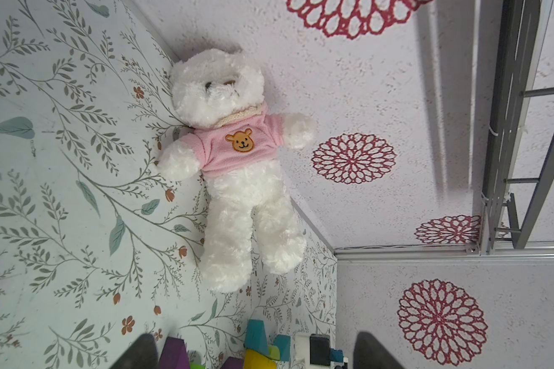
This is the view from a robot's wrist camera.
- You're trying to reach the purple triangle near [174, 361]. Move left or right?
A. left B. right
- A. left
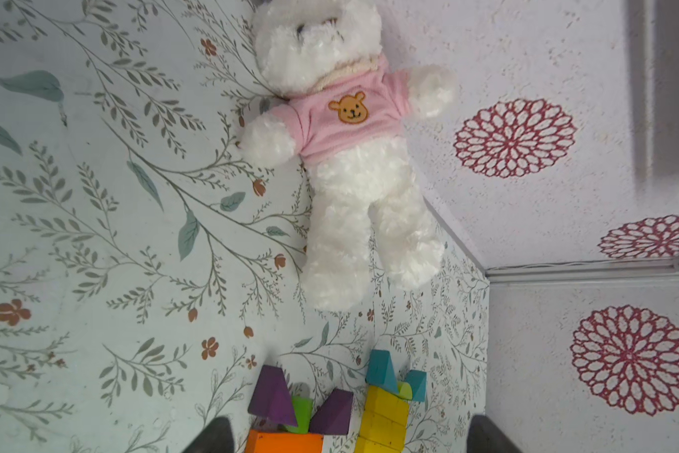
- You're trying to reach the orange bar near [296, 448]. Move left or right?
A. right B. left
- B. left
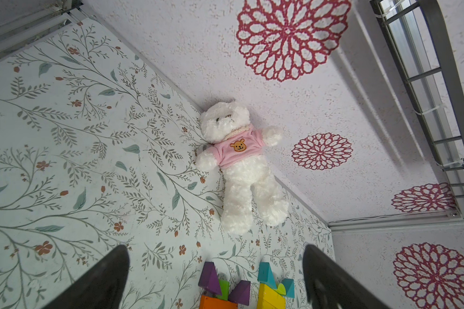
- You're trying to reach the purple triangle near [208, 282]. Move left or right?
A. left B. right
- A. left
